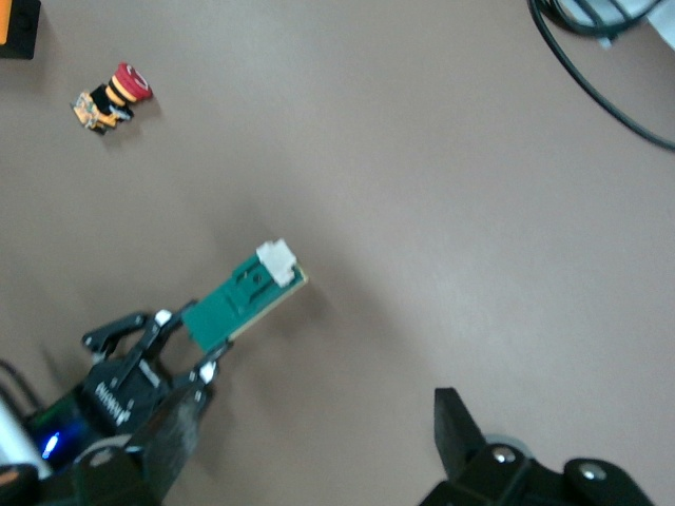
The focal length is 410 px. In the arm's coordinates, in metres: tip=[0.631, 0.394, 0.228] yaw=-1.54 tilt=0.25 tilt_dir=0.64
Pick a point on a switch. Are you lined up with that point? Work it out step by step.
Switch: pixel (243, 299)
Spot straight below the gripper: (362, 335)
Gap right in the picture ≈ -0.109 m
Gap up in the picture ≈ 0.037 m
Picture right, in the arm's axes = (cos(yaw), sin(yaw)) = (cos(-1.54), sin(-1.54)) = (0.031, -1.000)
Picture up, in the arm's axes = (-sin(yaw), cos(yaw)) = (1.000, 0.031)
Move = gap right × picture right + gap up × picture up = -0.109 × (0.031, -1.000) + 0.037 × (1.000, 0.031) = (0.034, 0.110) m
Target = tip + move = (0.631, 0.394) + (0.034, 0.110) = (0.665, 0.504) m
Distance to move = √(0.034² + 0.110²) = 0.115 m
Lined up (within 0.02 m)? 0.115 ≥ 0.02, so no
